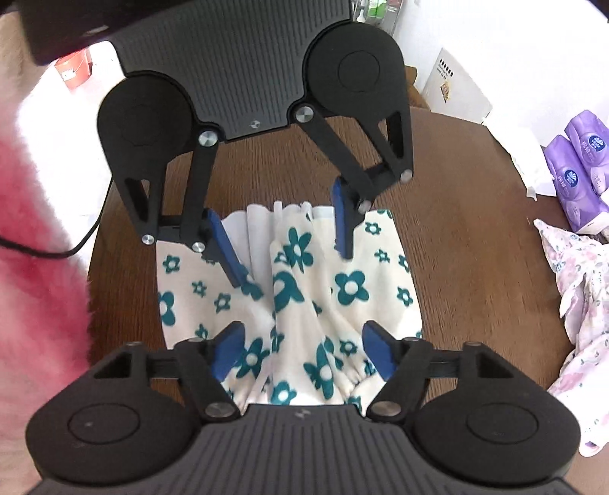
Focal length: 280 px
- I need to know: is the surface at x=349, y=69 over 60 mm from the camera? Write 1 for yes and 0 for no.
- 1
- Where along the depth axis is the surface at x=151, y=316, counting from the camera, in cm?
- roughly 19.9 cm
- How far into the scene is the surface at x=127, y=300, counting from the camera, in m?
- roughly 0.202 m
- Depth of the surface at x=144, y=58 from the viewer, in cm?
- roughly 7.7 cm
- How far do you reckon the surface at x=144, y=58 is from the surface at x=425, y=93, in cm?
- roughly 132.6 cm
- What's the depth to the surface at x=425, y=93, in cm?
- roughly 104.6 cm
